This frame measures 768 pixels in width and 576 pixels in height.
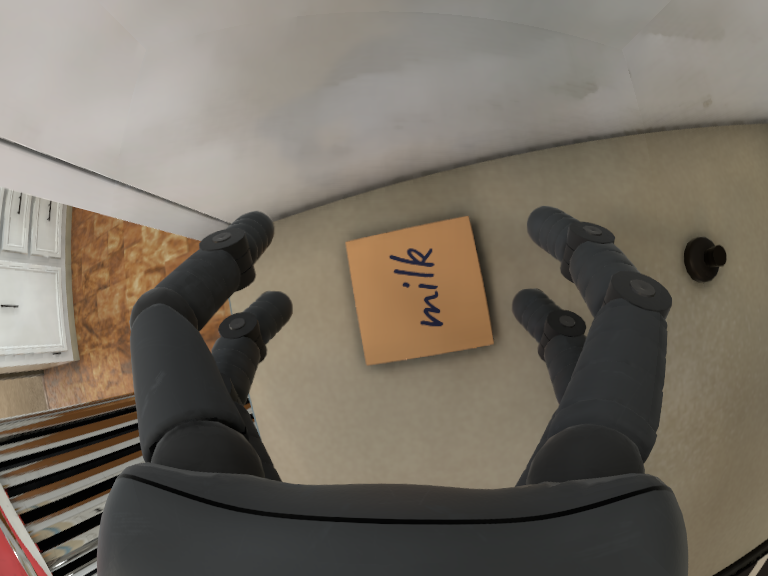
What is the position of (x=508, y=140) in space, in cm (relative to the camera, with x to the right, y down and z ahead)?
(7.4, -8.8, 18.9)

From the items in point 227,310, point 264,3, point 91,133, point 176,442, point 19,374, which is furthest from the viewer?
point 19,374

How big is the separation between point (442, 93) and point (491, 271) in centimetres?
11.0

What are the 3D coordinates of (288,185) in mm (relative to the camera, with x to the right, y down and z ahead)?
(-55, -59, 191)

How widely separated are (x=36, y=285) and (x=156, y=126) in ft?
7.01

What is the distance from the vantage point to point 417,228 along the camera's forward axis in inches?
8.06

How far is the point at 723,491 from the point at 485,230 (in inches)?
11.68

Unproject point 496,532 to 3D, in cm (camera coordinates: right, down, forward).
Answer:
(1.1, 2.4, 2.7)

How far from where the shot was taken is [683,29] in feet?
0.27

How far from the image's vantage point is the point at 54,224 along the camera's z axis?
1.41 metres

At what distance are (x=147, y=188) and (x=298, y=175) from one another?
0.269 feet

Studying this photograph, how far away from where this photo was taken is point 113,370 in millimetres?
1399

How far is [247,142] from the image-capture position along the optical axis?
13.7 centimetres

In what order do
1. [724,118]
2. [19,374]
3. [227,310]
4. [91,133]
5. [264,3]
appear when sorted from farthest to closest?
[19,374]
[227,310]
[724,118]
[91,133]
[264,3]

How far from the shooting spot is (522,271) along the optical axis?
201mm

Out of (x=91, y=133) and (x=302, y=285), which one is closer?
(x=91, y=133)

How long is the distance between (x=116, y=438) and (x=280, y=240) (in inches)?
17.28

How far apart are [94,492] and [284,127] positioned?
499 mm

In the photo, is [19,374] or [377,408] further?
[19,374]

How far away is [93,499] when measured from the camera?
268 millimetres

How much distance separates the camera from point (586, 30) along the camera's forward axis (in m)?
0.09

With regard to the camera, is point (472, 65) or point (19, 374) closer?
point (472, 65)

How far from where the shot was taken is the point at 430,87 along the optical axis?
0.417ft
